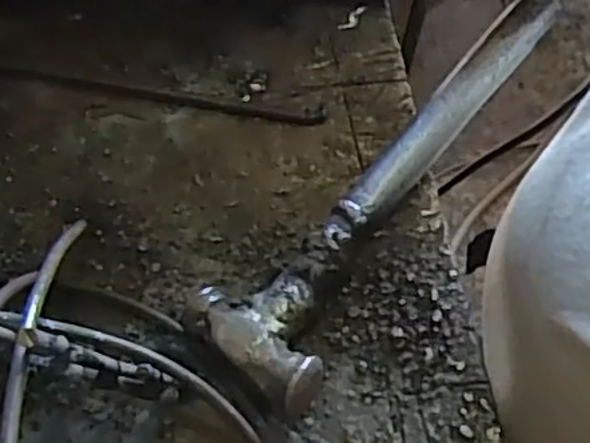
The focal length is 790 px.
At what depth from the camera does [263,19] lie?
40.1 centimetres

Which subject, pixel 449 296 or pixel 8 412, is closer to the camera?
pixel 8 412

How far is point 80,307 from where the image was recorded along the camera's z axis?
1.147 ft

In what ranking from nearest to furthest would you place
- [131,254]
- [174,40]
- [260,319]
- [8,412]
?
[8,412] → [260,319] → [131,254] → [174,40]

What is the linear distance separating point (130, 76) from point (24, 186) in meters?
0.075

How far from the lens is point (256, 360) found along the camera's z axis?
31.4cm

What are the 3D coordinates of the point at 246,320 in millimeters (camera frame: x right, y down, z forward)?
(-20, 40, 323)

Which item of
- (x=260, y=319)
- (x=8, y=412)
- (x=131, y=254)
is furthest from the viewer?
(x=131, y=254)

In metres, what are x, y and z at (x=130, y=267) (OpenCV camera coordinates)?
(-0.075, 0.021, 0.359)

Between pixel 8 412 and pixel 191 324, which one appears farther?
pixel 191 324

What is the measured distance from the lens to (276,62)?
396 mm

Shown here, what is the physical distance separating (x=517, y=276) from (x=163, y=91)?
0.615 ft

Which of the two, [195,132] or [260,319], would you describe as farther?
[195,132]

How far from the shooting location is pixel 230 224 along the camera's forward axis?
0.367 m

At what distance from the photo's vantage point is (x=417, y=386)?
0.337 meters

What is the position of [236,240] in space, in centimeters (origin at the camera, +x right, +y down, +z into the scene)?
(-2.7, 0.9, 36.4)

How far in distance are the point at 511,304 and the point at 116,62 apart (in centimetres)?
22.3

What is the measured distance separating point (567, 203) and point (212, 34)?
195 millimetres

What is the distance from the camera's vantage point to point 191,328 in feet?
1.093

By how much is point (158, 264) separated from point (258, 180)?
6.1cm

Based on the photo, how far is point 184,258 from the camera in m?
0.361

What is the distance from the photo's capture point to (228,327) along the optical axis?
0.320 m

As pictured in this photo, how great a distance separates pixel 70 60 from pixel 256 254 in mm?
141
